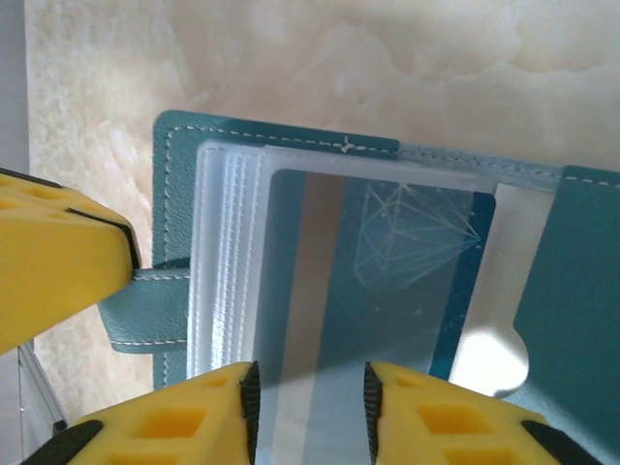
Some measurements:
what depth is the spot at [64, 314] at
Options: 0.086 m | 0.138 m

0.086 m

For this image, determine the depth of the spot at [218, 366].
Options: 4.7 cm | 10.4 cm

10.4 cm

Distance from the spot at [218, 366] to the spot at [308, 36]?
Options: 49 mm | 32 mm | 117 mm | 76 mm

117 mm

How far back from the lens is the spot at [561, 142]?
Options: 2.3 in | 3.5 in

3.5 in

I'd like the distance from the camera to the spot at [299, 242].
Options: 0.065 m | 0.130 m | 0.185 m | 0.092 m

0.092 m

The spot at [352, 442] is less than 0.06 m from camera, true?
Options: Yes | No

No

